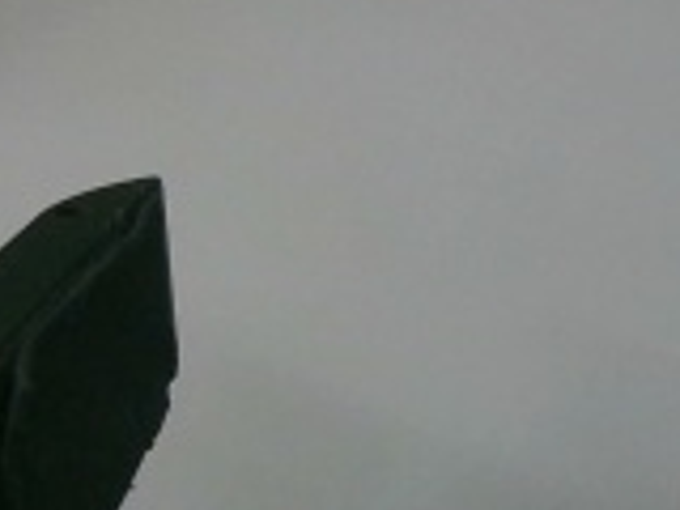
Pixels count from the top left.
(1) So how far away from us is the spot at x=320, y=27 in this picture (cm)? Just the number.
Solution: 26.3
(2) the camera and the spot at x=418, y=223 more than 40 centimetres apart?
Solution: nope
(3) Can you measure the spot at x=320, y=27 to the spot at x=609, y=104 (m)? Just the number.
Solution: 0.086
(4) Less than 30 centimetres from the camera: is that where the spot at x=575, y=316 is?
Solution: yep
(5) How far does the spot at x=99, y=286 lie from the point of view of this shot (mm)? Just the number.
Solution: 82
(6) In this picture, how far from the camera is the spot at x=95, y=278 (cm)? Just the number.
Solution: 8.1
